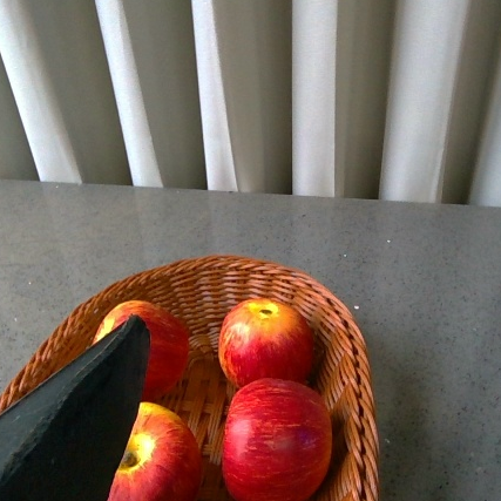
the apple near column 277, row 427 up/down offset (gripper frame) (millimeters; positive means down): 150
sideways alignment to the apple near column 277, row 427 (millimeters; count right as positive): -17
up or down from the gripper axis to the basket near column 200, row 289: down
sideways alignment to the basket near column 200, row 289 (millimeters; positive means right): -93
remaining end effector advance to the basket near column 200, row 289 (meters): 0.271
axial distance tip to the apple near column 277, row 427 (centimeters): 9.2
